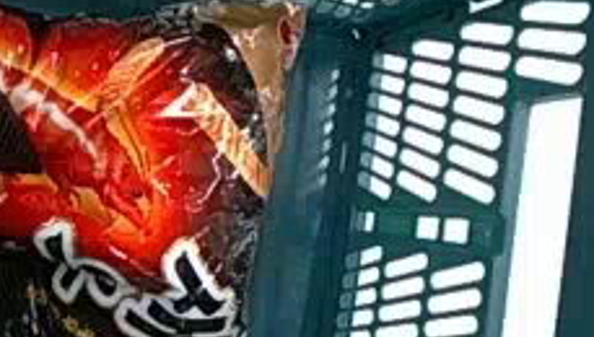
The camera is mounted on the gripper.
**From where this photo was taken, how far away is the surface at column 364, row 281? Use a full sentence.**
The surface at column 364, row 281 lies at roughly 10.2 in from the camera.

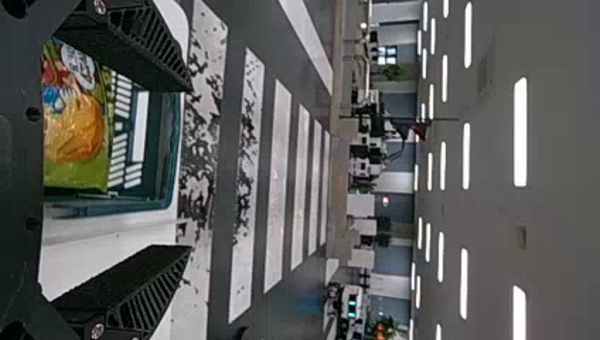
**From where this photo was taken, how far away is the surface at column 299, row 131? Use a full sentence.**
The surface at column 299, row 131 lies at roughly 166.0 in from the camera.

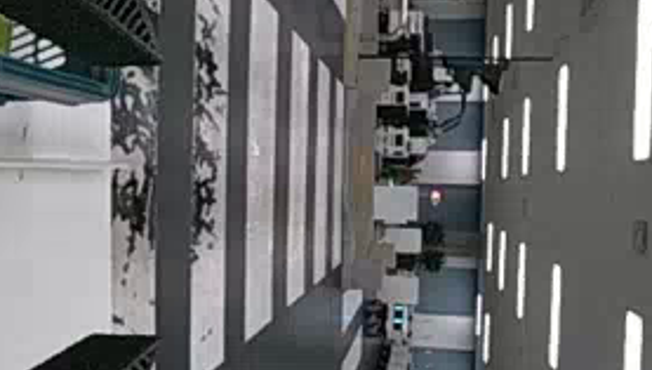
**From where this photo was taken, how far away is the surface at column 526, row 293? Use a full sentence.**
The surface at column 526, row 293 lies at roughly 313.4 in from the camera.

